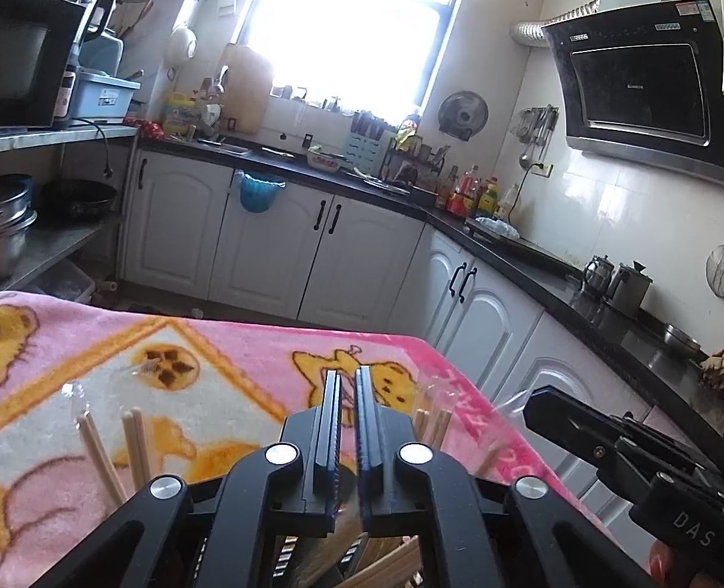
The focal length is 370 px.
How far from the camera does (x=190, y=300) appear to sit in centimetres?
150.8

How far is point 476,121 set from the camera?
1900 mm

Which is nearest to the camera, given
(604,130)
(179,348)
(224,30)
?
(179,348)

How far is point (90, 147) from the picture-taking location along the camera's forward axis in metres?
1.130

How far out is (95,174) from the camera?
3.860ft

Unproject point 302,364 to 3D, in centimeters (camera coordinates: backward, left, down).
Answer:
(-52.3, 8.6, 10.2)

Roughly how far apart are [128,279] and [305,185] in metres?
0.881

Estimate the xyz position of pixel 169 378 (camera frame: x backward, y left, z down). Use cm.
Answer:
(-39.3, 23.0, 10.1)

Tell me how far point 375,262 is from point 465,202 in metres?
0.579

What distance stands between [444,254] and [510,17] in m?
1.751

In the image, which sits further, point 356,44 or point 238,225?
point 356,44

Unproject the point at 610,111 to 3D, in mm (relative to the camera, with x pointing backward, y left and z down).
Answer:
(-1083, -992, -716)

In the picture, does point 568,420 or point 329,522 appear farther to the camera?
point 568,420

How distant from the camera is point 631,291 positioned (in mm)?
970

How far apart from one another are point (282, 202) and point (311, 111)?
73.1 cm

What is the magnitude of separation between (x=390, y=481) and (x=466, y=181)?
1.826m

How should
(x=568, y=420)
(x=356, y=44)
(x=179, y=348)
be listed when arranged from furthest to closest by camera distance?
1. (x=356, y=44)
2. (x=179, y=348)
3. (x=568, y=420)

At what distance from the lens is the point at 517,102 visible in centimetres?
190.8

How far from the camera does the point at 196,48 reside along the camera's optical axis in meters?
1.468

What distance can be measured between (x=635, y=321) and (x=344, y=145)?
1.600 meters

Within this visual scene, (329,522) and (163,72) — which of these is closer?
(329,522)

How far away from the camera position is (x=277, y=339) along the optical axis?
1.843ft

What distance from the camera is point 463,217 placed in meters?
1.736
